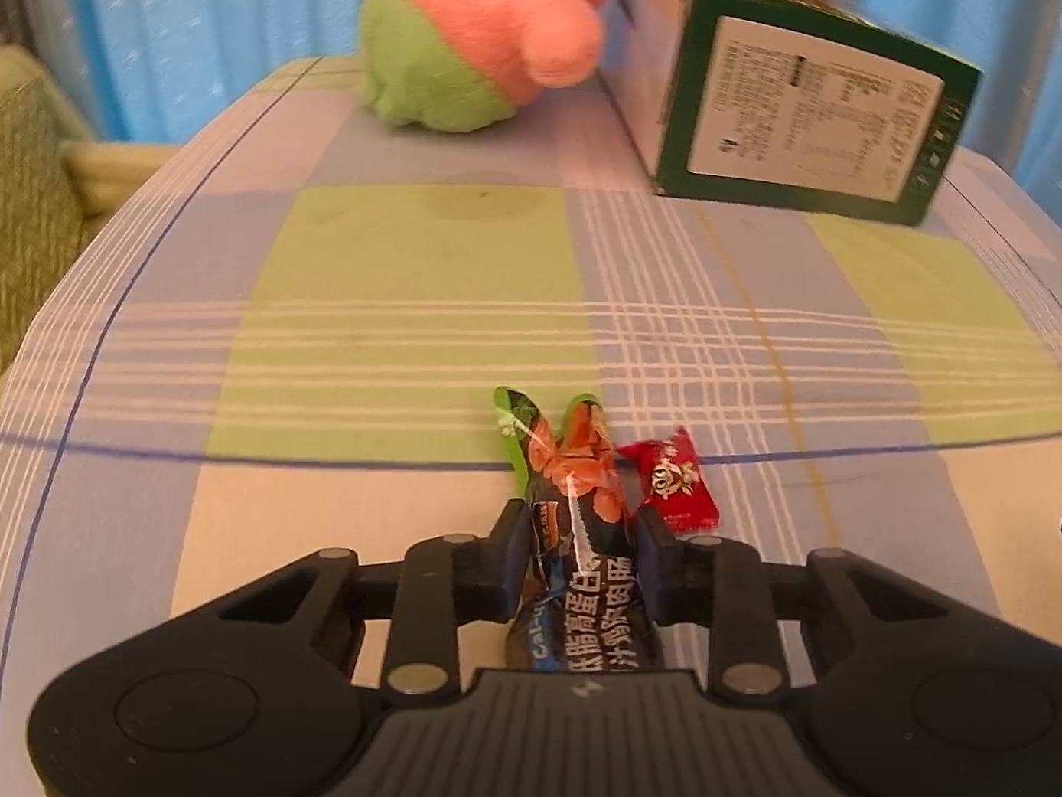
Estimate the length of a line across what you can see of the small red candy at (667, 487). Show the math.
Real size ≈ 1.8 cm
Endpoints: (644, 496), (701, 475)
Apparent size = √((701 - 644)² + (496 - 475)²) = 61 px
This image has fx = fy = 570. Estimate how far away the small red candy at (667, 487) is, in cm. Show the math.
Distance = focal length · real size / apparent size = 570 · 1.8 / 61 = 16.8 cm
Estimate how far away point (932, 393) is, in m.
0.240
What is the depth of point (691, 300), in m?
0.257
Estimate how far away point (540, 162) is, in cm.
32.7
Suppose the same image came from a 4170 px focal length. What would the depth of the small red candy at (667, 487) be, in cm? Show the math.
Distance = focal length · real size / apparent size = 4170 · 1.8 / 61 = 123.0 cm
